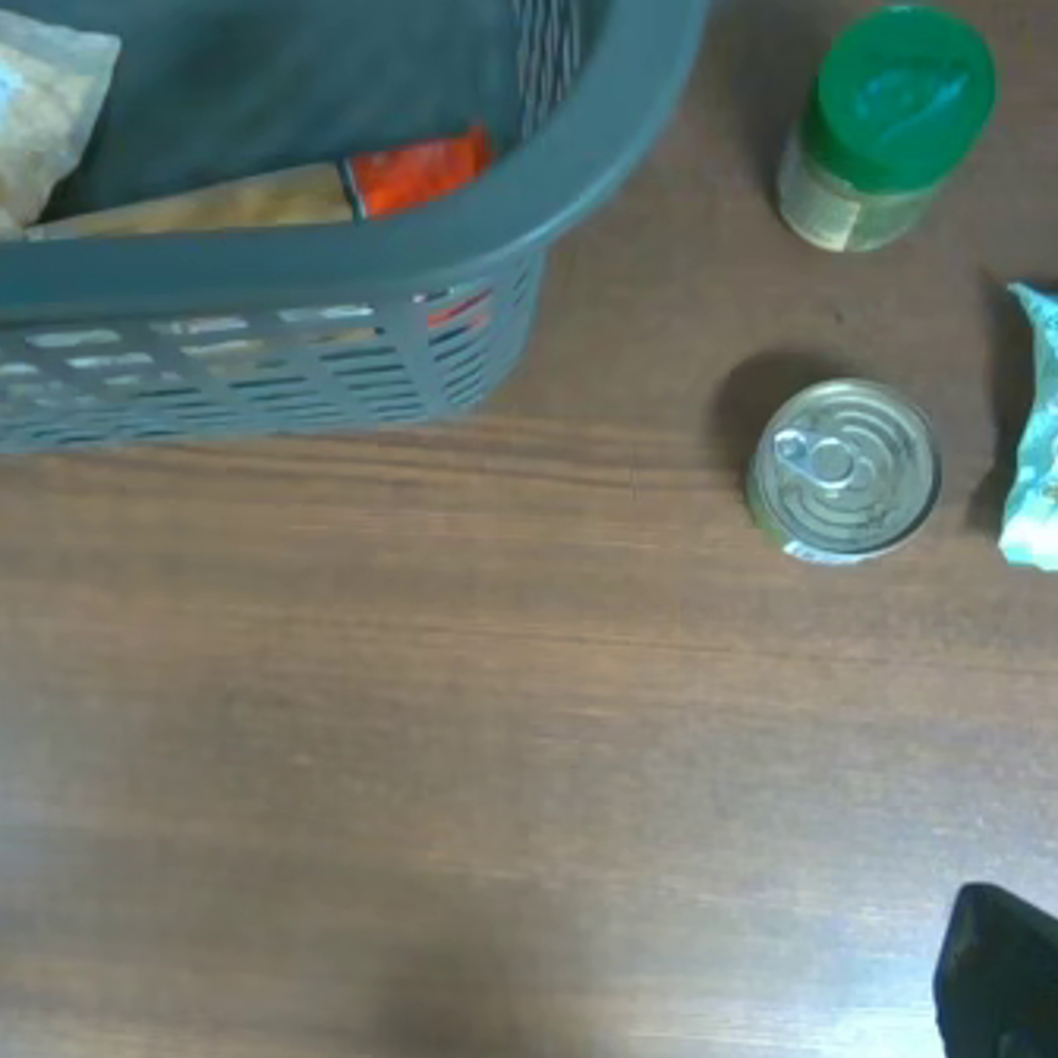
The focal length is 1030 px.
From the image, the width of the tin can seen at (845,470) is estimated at 7.7 centimetres.
